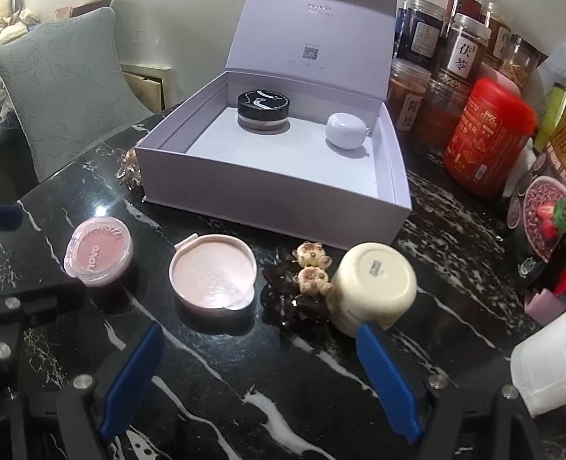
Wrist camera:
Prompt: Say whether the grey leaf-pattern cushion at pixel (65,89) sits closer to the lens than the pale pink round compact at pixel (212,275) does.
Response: No

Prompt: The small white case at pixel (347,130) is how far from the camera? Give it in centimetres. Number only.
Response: 30.8

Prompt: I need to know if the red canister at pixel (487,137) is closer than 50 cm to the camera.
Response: Yes

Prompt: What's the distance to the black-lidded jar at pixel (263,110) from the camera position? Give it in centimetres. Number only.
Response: 31.5

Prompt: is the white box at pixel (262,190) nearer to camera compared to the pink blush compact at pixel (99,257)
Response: No

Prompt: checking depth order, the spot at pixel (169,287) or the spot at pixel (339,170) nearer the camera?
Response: spot at pixel (169,287)

